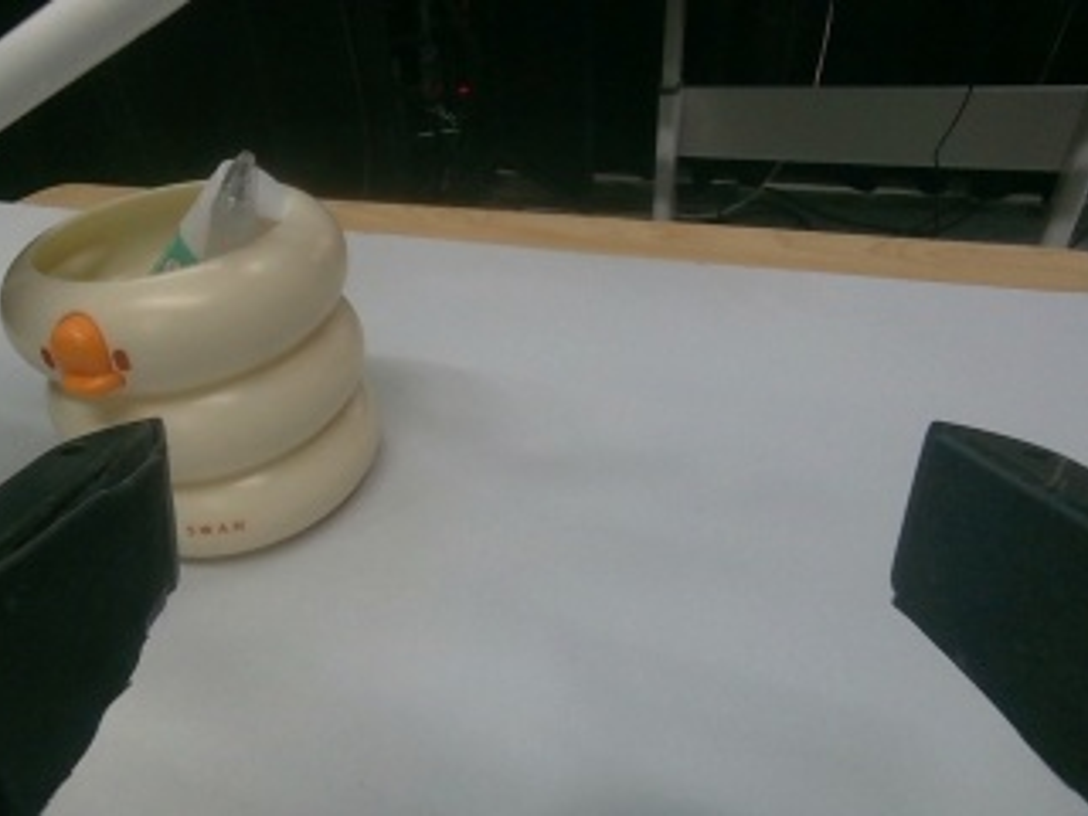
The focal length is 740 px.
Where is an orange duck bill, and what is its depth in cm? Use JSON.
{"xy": [83, 358], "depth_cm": 18.7}
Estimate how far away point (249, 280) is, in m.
0.199
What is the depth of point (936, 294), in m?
0.337
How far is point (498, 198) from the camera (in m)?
2.029
